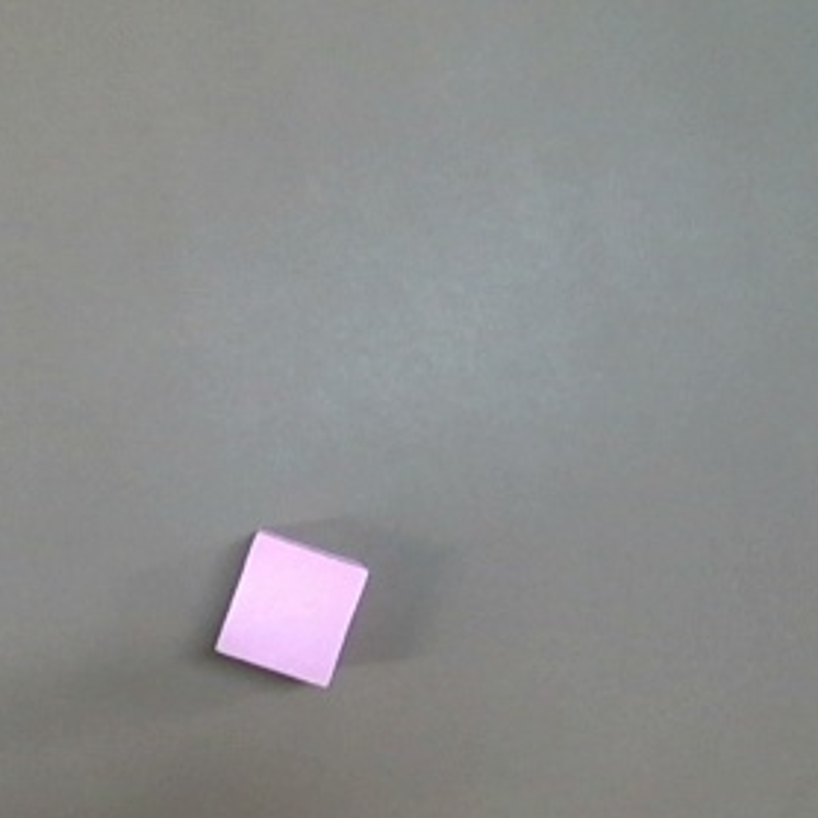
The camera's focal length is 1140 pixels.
Do you see a stray pink cube anywhere? (Y/N) Answer: Y.
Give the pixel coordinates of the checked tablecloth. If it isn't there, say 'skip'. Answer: skip
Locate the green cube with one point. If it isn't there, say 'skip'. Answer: skip
